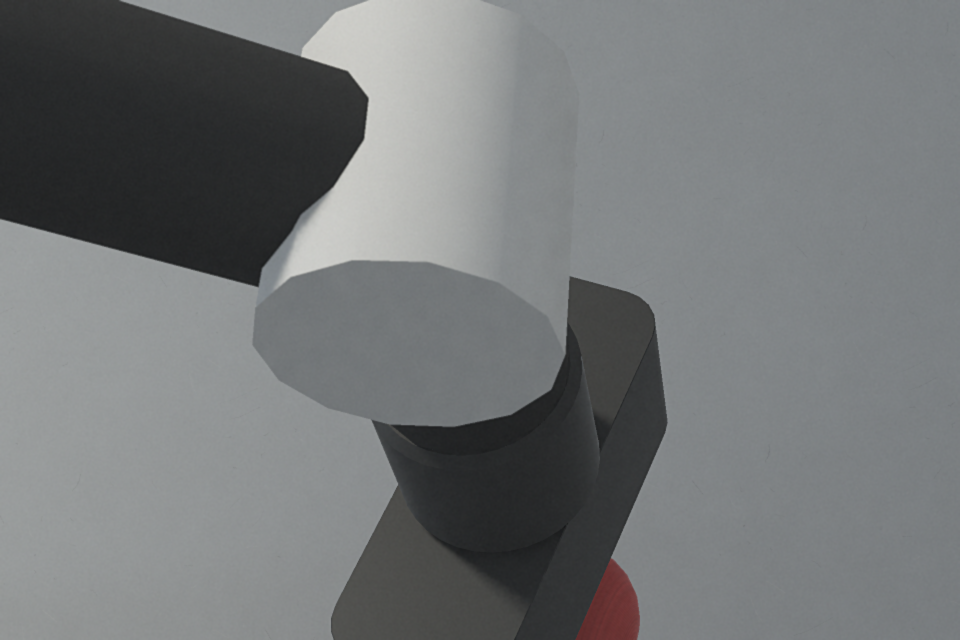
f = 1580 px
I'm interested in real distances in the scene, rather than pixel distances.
Point (x=175, y=218) and point (x=191, y=150) sit about 0.7 in from each other.
Point (x=429, y=494) and point (x=417, y=300) sit about 4.5 in from each other.
Point (x=774, y=568) and point (x=490, y=343) sit about 16.6 in from each other.
Between point (x=191, y=150) and point (x=774, y=568), the one that lies farther from the camera is point (x=774, y=568).
The depth of point (x=576, y=325) is 20.3 in.
Of point (x=175, y=218) and point (x=429, y=494), the lower depth value goes to point (x=175, y=218).
Seen from the camera, point (x=417, y=300) lies at a depth of 13.8 in.
